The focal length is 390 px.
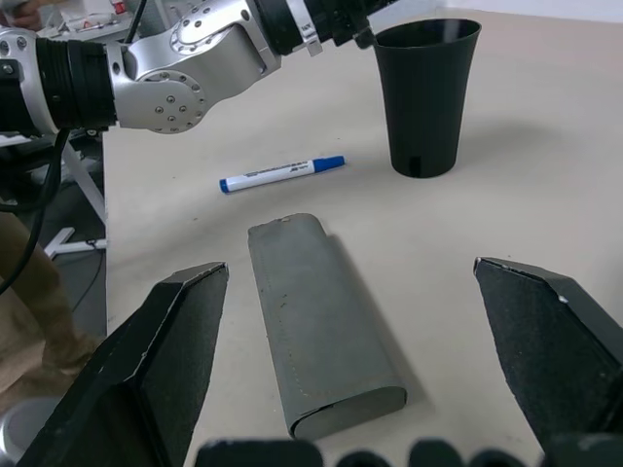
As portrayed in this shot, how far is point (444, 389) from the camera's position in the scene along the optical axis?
0.618 ft

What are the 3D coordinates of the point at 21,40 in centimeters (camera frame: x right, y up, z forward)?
(-17.3, 11.7, 23.0)

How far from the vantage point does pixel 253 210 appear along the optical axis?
338 mm

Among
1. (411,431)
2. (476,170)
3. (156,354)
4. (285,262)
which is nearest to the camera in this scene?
(156,354)

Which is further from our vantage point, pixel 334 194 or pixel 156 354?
pixel 334 194

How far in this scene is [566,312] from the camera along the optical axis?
6.8 cm

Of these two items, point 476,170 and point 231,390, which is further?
point 476,170

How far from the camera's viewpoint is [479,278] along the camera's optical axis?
4.00 inches

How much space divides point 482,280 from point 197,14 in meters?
0.260

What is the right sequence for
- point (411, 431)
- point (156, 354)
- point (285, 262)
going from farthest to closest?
point (285, 262)
point (411, 431)
point (156, 354)

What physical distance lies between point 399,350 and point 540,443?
0.136 metres

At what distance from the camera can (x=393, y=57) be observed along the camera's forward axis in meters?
0.260

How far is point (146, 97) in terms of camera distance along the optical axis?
10.35 inches

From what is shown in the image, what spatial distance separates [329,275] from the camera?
0.224 metres

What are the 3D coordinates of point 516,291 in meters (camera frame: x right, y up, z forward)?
(0.046, -0.013, 0.084)

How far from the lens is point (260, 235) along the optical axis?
10.36 inches

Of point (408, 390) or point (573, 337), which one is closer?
point (573, 337)

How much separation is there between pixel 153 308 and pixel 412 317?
0.594 feet

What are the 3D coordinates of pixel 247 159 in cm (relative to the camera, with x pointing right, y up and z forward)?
(-6.5, 8.1, 41.9)

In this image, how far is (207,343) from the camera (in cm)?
9.0

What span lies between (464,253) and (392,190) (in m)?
0.091

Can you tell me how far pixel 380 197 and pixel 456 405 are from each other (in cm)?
17.4

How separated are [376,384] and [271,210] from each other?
0.197 m
